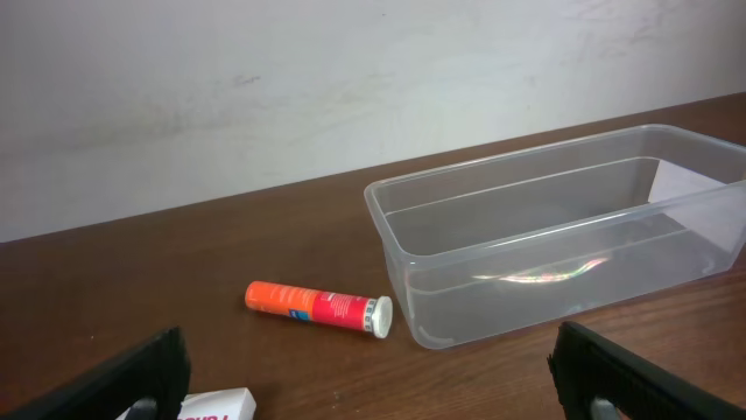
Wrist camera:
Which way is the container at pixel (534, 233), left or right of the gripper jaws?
right
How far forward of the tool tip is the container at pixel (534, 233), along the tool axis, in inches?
6.3 in
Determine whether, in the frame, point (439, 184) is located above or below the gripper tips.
above
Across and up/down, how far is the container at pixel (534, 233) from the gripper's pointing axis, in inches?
4.5 in to the right, 2.3 in down
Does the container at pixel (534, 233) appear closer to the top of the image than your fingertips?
yes
